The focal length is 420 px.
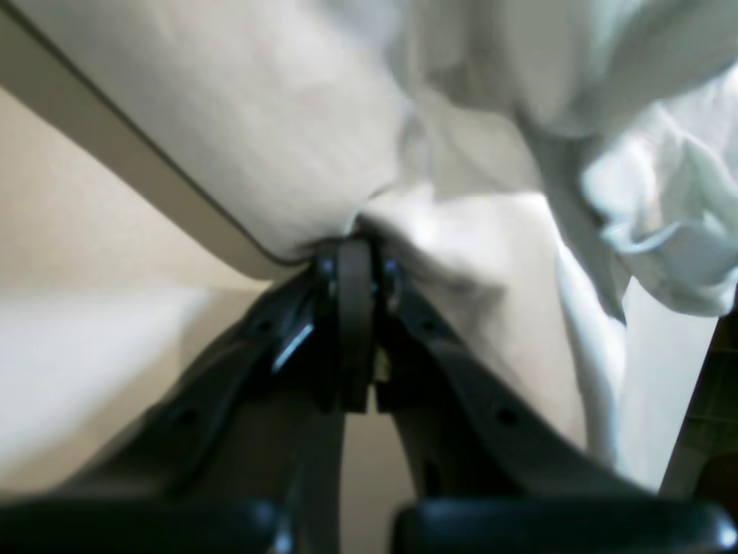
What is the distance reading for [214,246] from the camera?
10.1cm

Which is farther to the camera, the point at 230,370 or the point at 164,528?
the point at 230,370

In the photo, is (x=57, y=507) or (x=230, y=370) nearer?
(x=57, y=507)

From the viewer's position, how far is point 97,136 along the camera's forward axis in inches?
3.43

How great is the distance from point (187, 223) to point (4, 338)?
4.2 cm

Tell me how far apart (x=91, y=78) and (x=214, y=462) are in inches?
3.31

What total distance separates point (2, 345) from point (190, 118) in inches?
2.38

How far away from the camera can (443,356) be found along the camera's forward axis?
7.7cm

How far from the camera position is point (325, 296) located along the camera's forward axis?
96 millimetres

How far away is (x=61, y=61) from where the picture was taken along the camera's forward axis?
0.276 feet

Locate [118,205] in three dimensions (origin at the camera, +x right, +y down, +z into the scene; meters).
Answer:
(-0.055, -0.016, 0.089)

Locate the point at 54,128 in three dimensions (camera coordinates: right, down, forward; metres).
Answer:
(-0.065, -0.030, 0.083)

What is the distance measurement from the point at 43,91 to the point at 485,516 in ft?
0.352

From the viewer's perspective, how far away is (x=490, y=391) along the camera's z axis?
0.069 m

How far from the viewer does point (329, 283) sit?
0.322 ft

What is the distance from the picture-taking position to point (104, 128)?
8.8 centimetres

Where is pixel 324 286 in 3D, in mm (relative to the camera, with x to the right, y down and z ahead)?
(-11, 2, 97)

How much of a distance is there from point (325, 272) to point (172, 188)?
41 mm

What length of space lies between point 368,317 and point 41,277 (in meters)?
0.069

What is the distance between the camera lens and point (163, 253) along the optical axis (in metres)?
0.093
